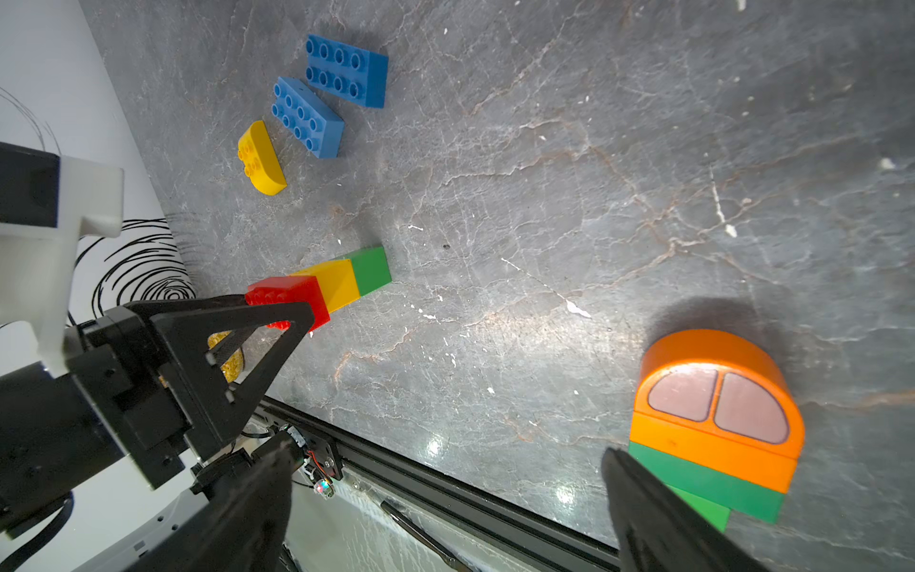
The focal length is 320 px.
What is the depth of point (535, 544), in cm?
29.2
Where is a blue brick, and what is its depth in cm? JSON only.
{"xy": [312, 122], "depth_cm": 25.9}
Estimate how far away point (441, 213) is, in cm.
24.4
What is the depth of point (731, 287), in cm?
16.1
